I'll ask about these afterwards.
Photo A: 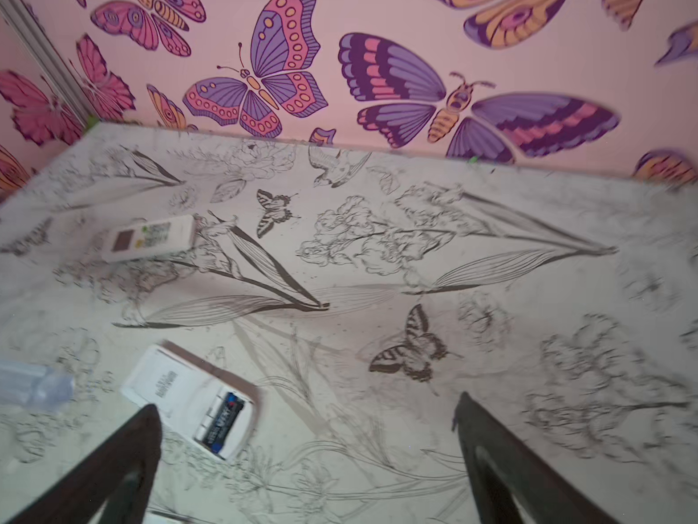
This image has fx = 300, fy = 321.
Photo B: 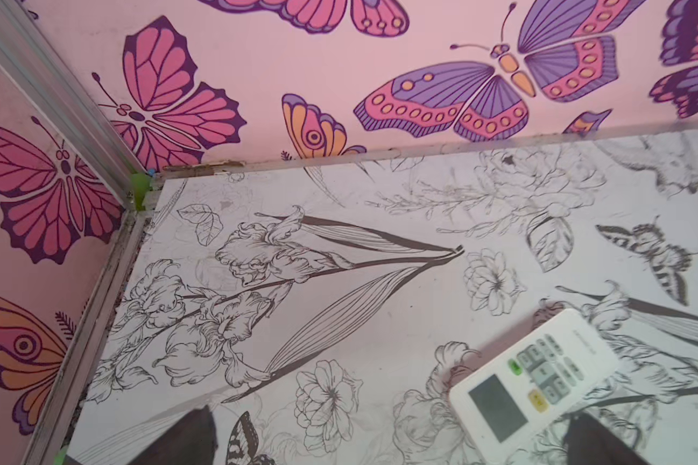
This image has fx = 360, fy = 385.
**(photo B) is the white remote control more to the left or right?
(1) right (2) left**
1

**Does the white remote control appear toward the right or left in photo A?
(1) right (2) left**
2

